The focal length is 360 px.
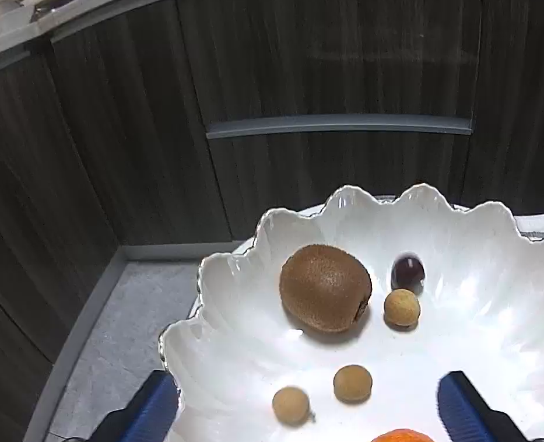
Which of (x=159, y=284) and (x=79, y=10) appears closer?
(x=79, y=10)

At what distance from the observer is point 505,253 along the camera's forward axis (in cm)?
23.6

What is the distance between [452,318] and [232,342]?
0.164m

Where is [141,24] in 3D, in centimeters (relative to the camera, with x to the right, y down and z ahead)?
(-28.6, -43.2, 65.5)

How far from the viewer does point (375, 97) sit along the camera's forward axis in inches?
27.37

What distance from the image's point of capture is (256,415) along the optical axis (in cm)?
19.2

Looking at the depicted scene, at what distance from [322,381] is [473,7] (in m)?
0.709

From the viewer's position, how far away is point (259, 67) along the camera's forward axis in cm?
69.9

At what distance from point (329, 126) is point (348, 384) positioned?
63.7 cm

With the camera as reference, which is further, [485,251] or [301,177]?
[301,177]

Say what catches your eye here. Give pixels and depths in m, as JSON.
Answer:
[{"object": "white scalloped bowl", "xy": [516, 325], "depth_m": 0.214}, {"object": "kiwi", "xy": [325, 288], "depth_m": 0.222}, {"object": "dark cherry", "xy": [408, 273], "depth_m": 0.257}, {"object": "grey floor", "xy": [119, 325], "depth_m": 0.936}]

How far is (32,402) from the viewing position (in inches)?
24.93

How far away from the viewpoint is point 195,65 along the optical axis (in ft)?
2.334

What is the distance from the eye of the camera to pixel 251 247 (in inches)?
10.02

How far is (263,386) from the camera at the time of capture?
0.691 feet

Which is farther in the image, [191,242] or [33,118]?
[191,242]

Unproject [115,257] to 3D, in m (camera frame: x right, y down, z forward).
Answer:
(-0.502, 0.101, 1.065)

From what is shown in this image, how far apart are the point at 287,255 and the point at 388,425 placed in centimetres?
13.9
